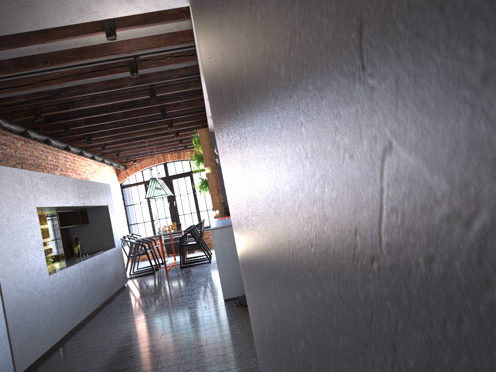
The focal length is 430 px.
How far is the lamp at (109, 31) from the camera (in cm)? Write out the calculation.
Edges: (108, 18), (112, 41)
Actual size ≈ 17.6 cm
Size in the image = √((112 - 108)² + (41 - 18)²) = 23 px
Distance = focal length × actual size / size in the image = 430 × 17.6 / 23 = 329.0 cm
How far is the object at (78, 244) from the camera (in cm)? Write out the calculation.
Edges: (74, 232), (77, 253)
Actual size ≈ 34.9 cm
Size in the image = √((77 - 74)² + (253 - 232)²) = 21 px
Distance = focal length × actual size / size in the image = 430 × 34.9 / 21 = 714.6 cm
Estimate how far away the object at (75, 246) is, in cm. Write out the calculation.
Edges: (74, 233), (78, 256)
Actual size ≈ 37.6 cm
Size in the image = √((78 - 74)² + (256 - 233)²) = 23 px
Distance = focal length × actual size / size in the image = 430 × 37.6 / 23 = 703.0 cm
